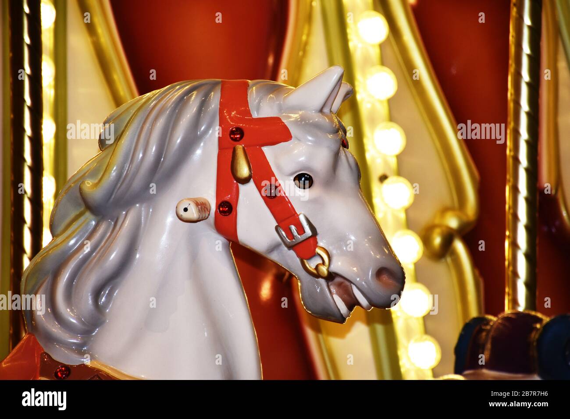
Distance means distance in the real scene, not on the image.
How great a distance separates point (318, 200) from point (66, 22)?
1.23m

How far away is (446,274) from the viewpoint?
1889mm

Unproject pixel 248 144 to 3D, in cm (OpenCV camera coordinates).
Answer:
(-6, -11, 96)

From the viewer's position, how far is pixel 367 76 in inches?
73.8

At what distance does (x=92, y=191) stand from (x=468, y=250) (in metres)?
1.34

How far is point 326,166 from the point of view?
96 cm

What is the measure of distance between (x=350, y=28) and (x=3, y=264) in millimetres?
1321

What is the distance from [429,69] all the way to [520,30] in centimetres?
31

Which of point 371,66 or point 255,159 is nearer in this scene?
point 255,159

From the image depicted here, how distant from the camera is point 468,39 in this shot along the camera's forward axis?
2.01m

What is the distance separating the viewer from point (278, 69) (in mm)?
1870

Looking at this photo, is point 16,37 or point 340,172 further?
point 16,37

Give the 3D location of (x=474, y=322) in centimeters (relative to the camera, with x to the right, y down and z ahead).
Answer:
(54, 32, 161)

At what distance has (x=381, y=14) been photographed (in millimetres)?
1913

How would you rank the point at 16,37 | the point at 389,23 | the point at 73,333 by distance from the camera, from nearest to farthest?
the point at 73,333 → the point at 16,37 → the point at 389,23

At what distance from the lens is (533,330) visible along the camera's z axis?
1403mm

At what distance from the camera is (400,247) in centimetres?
180

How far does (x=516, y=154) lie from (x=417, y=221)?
380 mm

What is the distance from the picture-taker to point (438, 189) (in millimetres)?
1930

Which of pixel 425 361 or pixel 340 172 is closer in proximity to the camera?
pixel 340 172

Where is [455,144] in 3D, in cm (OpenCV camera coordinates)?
(58, -22, 193)

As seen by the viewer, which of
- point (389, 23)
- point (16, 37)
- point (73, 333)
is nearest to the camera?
point (73, 333)

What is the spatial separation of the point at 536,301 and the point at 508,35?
949mm
